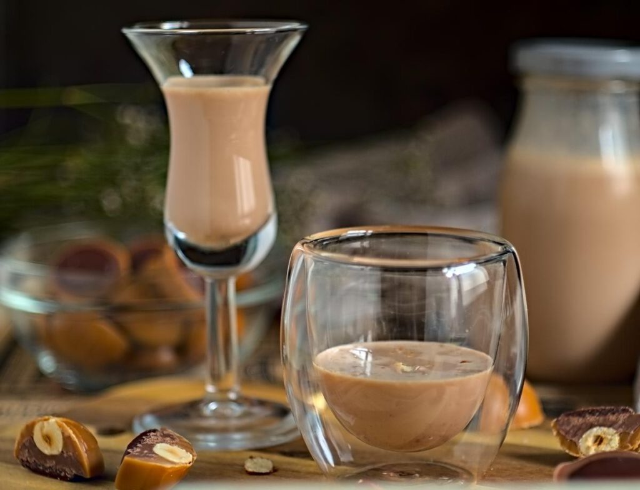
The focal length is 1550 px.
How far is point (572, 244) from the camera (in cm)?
55.2
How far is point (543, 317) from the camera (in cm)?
55.9
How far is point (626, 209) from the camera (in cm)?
55.0
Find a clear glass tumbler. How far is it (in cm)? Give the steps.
Pixel: (404, 349)
Edges: (400, 226), (406, 480)
Apparent size = sqrt((406 - 400)^2 + (480 - 226)^2) = 254 px
True size ≈ 6.7 cm
Depth = focal length * true size / apparent size = 1550 * 6.7 / 254 = 40.9 cm
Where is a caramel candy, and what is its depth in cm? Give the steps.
Pixel: (59, 449)
Edges: (17, 437), (104, 462)
Apparent size = sqrt((104 - 17)^2 + (462 - 437)^2) = 91 px
True size ≈ 2.5 cm
Depth = focal length * true size / apparent size = 1550 * 2.5 / 91 = 42.6 cm
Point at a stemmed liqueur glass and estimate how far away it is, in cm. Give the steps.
Pixel: (218, 199)
Edges: (215, 20), (228, 449)
Apparent size = sqrt((228 - 215)^2 + (449 - 20)^2) = 429 px
True size ≈ 13.2 cm
Depth = focal length * true size / apparent size = 1550 * 13.2 / 429 = 47.7 cm
